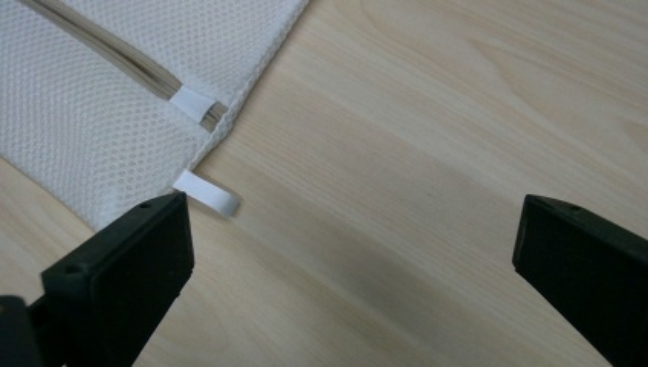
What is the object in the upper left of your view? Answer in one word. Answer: Bag
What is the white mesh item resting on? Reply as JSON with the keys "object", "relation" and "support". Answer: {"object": "white mesh item", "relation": "on", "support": "wooden surface"}
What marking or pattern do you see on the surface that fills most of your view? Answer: Light wood grain
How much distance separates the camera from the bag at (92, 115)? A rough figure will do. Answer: ~0.18 metres
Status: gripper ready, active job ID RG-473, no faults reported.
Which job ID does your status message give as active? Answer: RG-473
